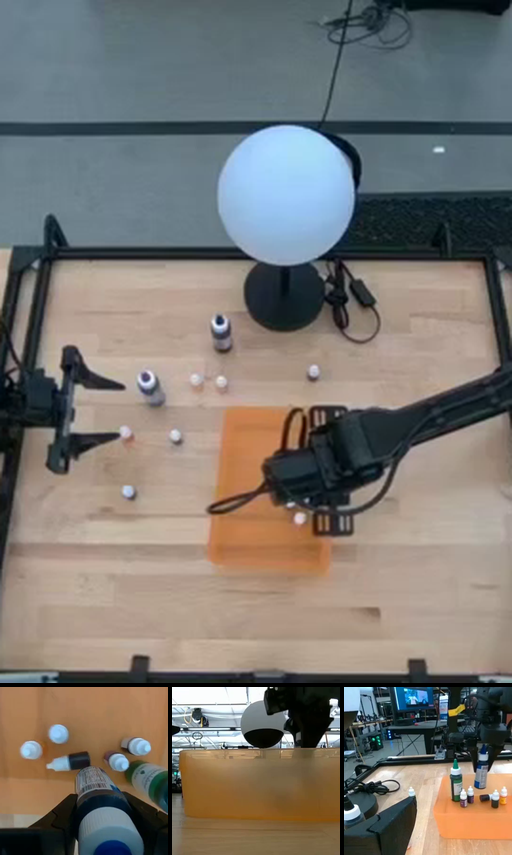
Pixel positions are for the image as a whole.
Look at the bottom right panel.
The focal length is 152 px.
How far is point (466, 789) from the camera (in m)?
0.442
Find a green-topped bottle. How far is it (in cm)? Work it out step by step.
Position in the image: (456, 782)
Edge pixels: (456, 758), (456, 801)
Span in the image = 801 - 758 = 43 px
Real span: about 12.0 cm
Distance = focal length * real span / span in the image = 152 * 12.0 / 43 = 42.4 cm
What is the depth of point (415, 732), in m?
1.140
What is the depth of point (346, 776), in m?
2.532
